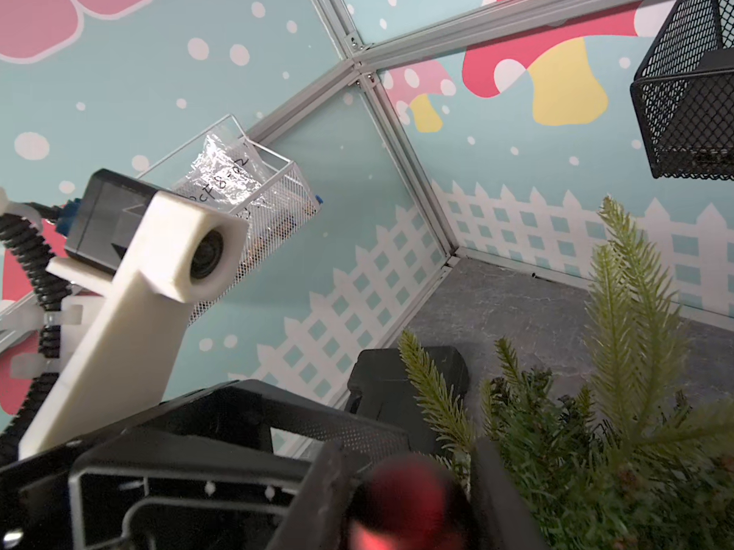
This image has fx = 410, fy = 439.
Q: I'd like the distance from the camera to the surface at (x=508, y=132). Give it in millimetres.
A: Approximately 591 mm.
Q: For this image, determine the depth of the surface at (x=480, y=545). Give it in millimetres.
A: 72 mm.
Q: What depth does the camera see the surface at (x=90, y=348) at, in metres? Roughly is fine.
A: 0.15 m.
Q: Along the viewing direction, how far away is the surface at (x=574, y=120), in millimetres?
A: Somewhere near 495 mm.
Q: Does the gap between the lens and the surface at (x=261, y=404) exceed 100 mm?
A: yes
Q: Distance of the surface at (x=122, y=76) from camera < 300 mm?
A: no
